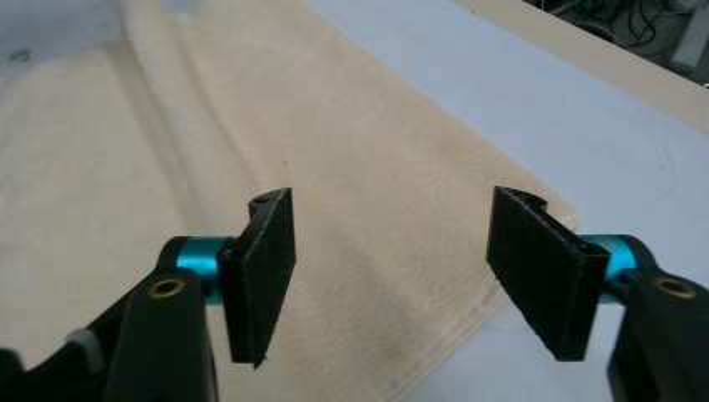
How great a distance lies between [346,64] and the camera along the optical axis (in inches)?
11.26

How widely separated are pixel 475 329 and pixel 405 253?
5.1 cm

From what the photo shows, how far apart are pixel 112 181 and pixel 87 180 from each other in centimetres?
1.8

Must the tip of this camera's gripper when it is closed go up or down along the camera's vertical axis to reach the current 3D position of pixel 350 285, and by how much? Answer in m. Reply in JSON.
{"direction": "down", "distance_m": 0.038}

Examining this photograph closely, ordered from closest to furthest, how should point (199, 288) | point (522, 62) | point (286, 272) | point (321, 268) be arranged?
point (199, 288)
point (286, 272)
point (321, 268)
point (522, 62)

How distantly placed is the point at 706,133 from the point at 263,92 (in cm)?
30.1

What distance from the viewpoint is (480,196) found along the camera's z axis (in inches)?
8.47

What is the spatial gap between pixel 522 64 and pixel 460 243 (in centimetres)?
16.7

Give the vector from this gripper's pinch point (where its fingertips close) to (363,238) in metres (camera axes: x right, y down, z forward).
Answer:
(-0.003, 0.015, 0.091)

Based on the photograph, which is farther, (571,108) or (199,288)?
(571,108)

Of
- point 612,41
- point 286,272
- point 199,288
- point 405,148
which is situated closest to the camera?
point 199,288

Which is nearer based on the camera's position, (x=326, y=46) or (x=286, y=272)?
(x=286, y=272)

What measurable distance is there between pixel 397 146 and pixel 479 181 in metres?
0.056

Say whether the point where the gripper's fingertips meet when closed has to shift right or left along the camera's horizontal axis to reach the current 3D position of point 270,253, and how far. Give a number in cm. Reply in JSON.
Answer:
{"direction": "left", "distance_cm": 2.8}

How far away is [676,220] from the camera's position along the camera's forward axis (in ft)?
0.661

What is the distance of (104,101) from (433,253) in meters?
0.267

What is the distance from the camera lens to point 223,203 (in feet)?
0.718

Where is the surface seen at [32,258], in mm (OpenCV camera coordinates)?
(-181, 33, 203)

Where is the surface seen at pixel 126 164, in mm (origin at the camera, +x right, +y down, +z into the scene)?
(-150, -23, 239)

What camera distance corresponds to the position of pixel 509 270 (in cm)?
9.1

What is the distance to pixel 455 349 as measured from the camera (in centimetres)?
17.0

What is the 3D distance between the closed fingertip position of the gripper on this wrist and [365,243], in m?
0.091

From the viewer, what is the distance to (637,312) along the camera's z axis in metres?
0.061

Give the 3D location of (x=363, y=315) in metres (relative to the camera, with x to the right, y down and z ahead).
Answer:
(0.005, 0.057, 0.180)

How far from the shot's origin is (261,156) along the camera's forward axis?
0.779 ft

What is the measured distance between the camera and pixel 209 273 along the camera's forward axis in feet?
0.242
